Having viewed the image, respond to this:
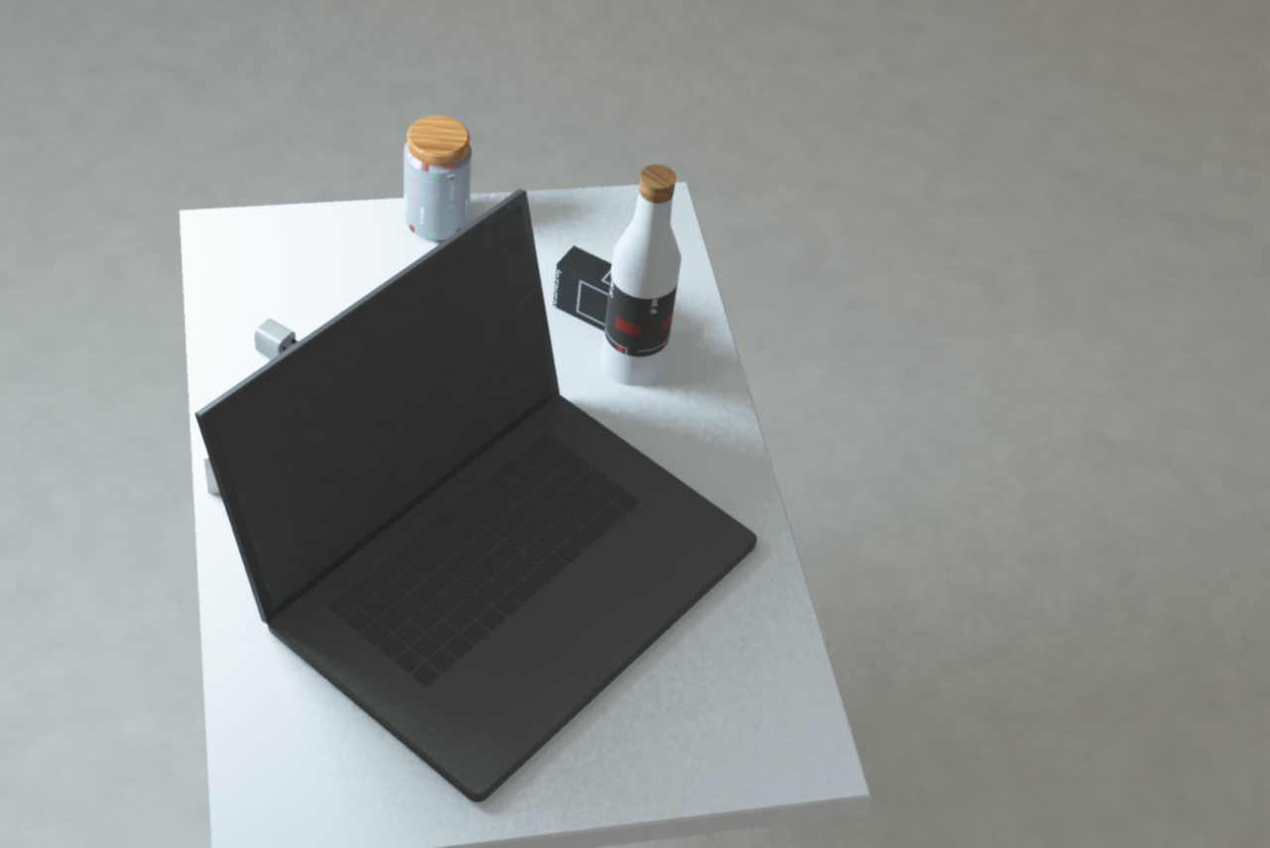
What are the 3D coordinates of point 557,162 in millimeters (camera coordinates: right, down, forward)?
(-136, -456, 3328)

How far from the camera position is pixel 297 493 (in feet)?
4.94

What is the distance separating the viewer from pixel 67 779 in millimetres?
2458

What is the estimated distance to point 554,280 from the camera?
1.84 meters

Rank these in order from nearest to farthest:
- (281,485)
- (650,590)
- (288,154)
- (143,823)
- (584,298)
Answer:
(281,485)
(650,590)
(584,298)
(143,823)
(288,154)

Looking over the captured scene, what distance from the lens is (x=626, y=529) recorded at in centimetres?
163.2

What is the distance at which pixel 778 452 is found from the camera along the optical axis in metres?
2.94

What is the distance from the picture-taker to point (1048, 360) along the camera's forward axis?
312.2 cm

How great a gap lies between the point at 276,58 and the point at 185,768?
1.47m

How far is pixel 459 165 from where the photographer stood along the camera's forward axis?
1792 mm

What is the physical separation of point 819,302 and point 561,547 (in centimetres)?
162.2

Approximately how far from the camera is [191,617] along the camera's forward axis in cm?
263.9

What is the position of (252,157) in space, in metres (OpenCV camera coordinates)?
(-0.655, -0.456, 3.263)

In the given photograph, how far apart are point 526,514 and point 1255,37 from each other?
2645 millimetres

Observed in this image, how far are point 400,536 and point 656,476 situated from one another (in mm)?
232

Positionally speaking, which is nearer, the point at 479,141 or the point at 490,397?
the point at 490,397

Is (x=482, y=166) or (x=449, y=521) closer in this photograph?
(x=449, y=521)
